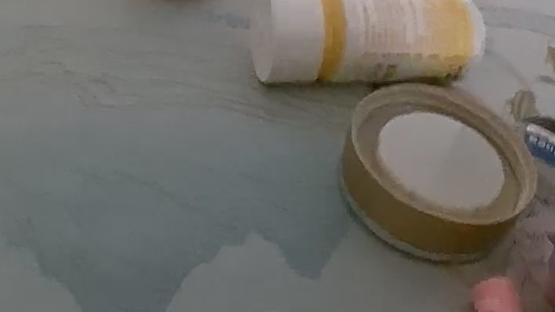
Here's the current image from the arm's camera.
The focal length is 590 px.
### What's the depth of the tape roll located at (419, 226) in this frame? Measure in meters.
0.205 meters

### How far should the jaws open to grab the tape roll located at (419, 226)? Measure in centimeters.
7.5 centimeters

